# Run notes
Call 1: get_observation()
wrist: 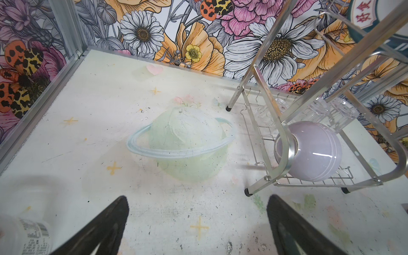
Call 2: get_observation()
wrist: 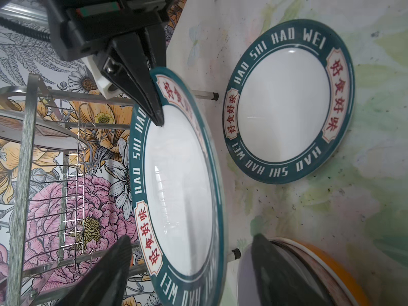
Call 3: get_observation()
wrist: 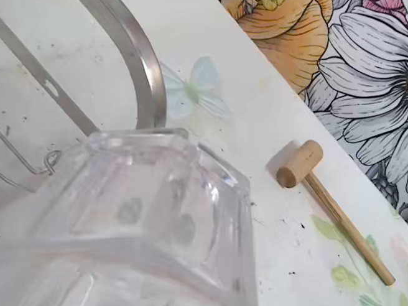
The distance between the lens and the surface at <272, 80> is 56.1cm.
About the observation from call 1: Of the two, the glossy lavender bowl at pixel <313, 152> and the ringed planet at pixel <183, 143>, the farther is the ringed planet.
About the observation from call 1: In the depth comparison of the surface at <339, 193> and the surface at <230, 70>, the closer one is the surface at <339, 193>.
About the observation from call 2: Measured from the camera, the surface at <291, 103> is 24.1cm away.
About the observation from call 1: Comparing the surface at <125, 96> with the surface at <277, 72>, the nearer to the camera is the surface at <125, 96>.
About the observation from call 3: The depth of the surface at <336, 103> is 62.4cm.
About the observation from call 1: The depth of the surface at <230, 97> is 49.1cm.
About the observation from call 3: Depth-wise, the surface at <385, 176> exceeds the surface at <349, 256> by 16.8cm.
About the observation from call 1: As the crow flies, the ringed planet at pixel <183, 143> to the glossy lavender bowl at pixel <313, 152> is 25.3cm.
